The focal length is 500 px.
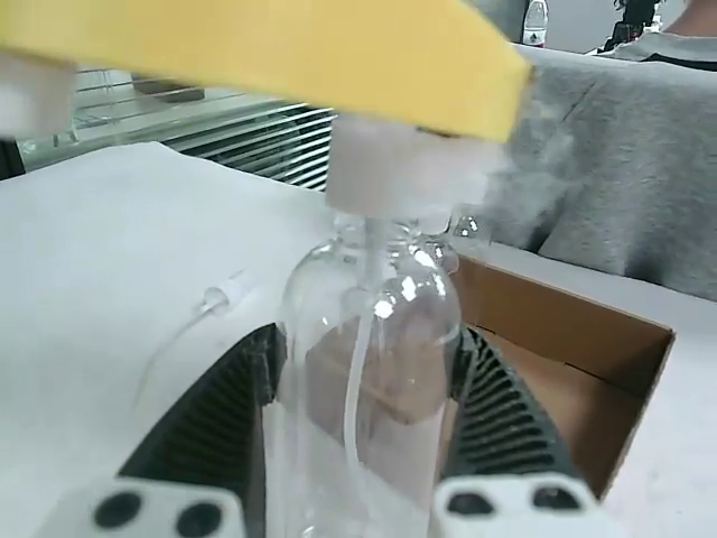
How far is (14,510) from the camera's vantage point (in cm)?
23.3

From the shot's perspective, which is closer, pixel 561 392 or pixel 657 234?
pixel 561 392

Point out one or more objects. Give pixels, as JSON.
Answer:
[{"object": "upright clear bottle", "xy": [370, 325]}]

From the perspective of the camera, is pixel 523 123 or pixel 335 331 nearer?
pixel 335 331

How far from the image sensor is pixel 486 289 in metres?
0.34

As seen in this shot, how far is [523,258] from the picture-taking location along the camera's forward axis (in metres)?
0.47

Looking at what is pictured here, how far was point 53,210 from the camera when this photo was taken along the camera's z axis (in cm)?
50.8

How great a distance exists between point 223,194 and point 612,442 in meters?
0.45

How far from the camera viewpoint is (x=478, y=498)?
0.07m

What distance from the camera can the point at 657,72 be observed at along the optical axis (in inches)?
13.68

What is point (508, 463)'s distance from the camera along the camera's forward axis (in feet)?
0.28

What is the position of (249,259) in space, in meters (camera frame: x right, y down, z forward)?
(-0.104, -0.009, 0.444)

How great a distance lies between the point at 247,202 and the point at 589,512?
51.7 centimetres

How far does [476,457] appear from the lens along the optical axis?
8.8cm

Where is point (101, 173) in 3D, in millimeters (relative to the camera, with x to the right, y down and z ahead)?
(-316, -114, 603)

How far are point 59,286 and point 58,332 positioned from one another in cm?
6.3

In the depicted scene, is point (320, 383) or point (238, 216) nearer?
point (320, 383)

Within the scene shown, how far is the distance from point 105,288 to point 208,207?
164 millimetres
